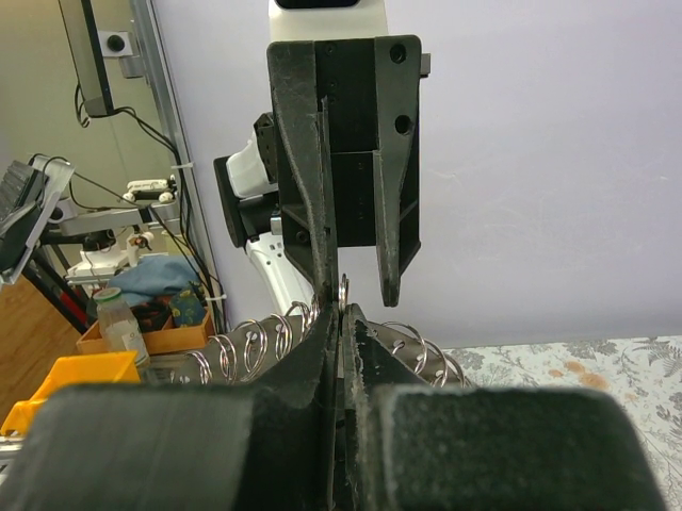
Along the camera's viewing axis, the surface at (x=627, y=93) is 26 inches out.
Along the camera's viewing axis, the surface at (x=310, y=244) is 8 inches out.
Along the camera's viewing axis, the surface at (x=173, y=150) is 28 inches out.
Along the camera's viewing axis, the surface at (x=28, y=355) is 75 inches out.
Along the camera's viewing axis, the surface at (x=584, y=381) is 26 inches out.
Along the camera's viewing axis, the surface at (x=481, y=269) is 31 inches out.
